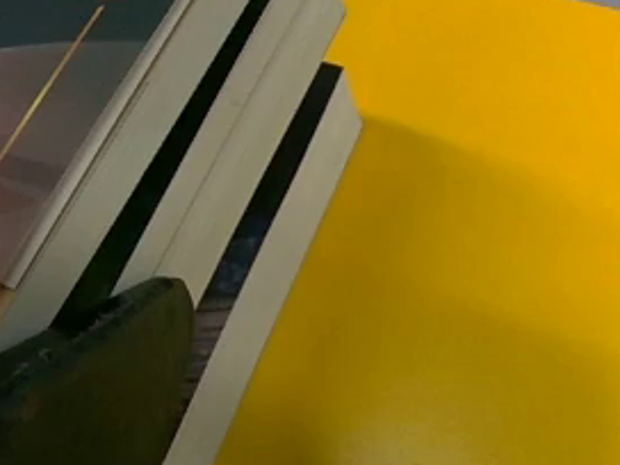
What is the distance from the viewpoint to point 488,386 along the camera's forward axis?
199 mm

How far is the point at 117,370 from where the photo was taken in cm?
12.8

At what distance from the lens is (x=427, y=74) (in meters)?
0.235

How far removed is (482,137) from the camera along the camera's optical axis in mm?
224

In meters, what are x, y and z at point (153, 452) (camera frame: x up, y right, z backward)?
(-0.033, -0.022, -0.142)

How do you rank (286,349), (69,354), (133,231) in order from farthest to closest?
(286,349), (133,231), (69,354)

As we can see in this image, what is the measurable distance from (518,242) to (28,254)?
0.124 meters

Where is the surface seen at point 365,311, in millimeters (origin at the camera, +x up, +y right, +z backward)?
(-18, 13, -212)

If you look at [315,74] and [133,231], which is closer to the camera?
[133,231]

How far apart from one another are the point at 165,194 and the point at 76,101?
0.025 metres

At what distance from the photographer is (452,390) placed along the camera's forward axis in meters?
0.200

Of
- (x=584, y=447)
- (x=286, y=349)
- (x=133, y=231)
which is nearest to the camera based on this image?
(x=133, y=231)

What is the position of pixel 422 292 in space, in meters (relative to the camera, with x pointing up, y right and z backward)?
(-0.014, 0.027, -0.211)

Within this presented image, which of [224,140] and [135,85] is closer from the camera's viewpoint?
[135,85]

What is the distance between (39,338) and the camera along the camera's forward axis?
12.0 cm

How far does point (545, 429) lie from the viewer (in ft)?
0.630

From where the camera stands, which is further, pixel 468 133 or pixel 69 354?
pixel 468 133

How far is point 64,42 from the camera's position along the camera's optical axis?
5.06 inches

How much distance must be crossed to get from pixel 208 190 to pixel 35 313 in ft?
0.142

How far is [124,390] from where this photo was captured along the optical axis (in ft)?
0.429

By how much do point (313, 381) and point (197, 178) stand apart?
2.81 inches

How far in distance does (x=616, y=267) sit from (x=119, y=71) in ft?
0.416
